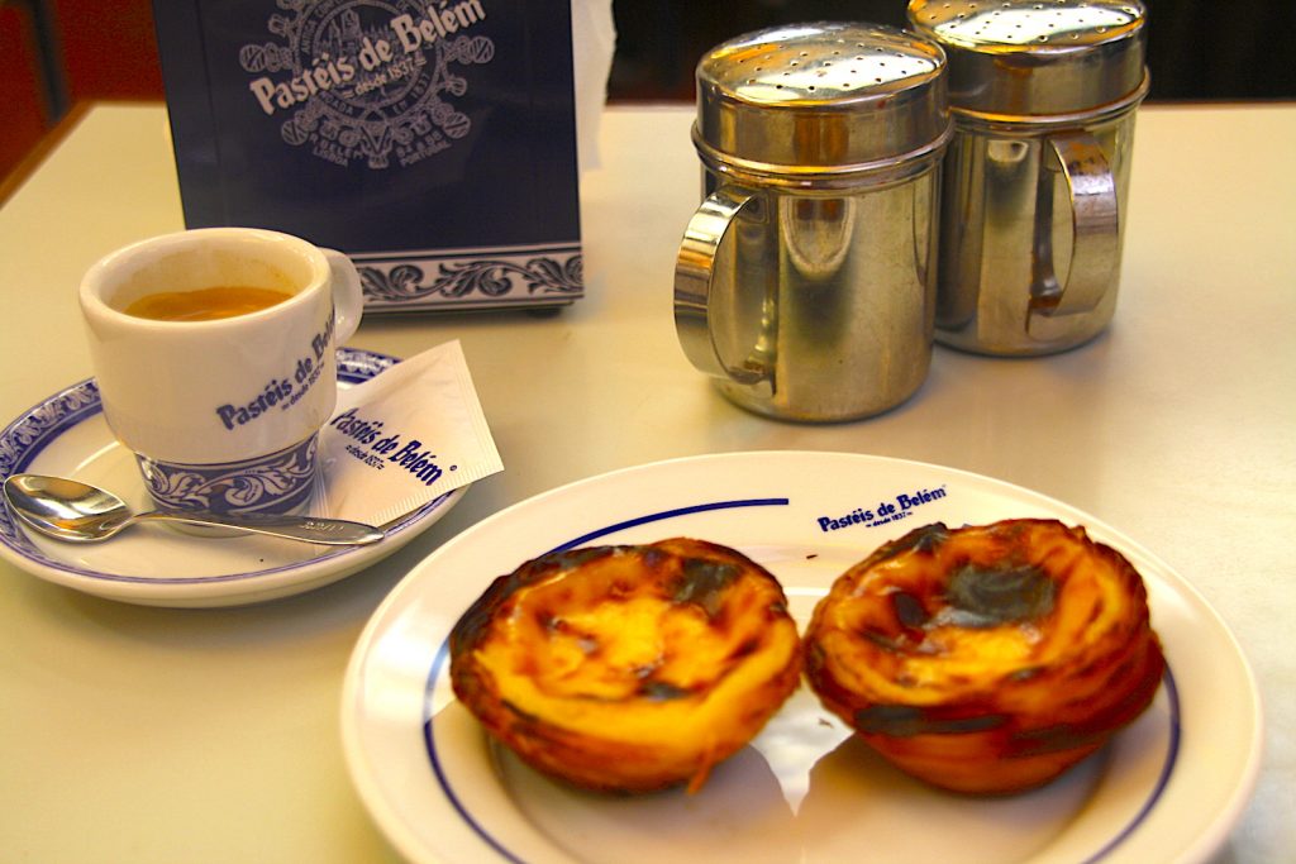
The overall length of the cup rim @ (186, 240) works out to 2.5 inches.
Regardless of how they appear in the image, the bigger of the metal shaker @ (815, 218) and the perforated shaker lid @ (820, 98) is the metal shaker.
Taking depth into account, the metal shaker @ (815, 218) and the paper sachet @ (406, 438) are 4.8 inches apart.
Measured across, the paper sachet comes to 2.0 inches.
The flaky pastry crust @ (985, 652) is approximately 2.9 inches in width.
